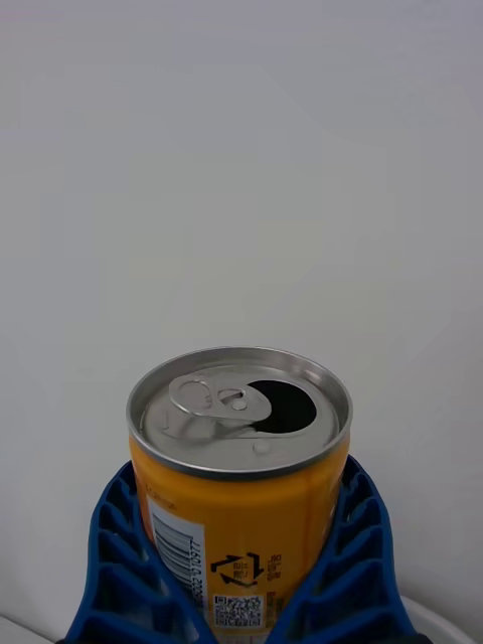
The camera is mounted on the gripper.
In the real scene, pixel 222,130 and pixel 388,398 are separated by 167 mm, point to point.
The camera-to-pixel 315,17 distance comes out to 180 mm.
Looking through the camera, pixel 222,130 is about 204 mm away.
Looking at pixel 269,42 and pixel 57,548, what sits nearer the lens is pixel 269,42.
